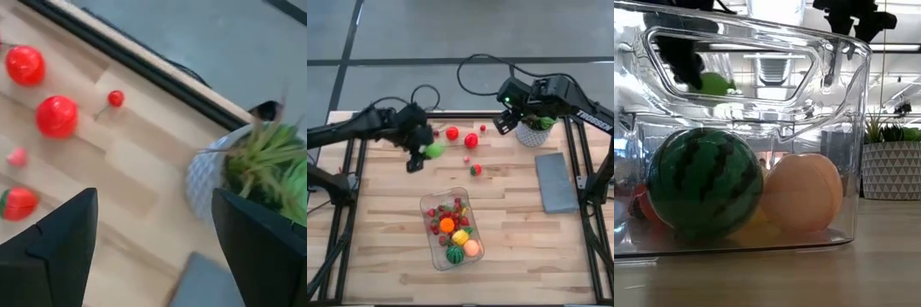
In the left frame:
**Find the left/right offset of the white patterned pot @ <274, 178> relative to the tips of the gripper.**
right by 11.5 cm

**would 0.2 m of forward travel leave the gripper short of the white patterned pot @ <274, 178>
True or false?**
false

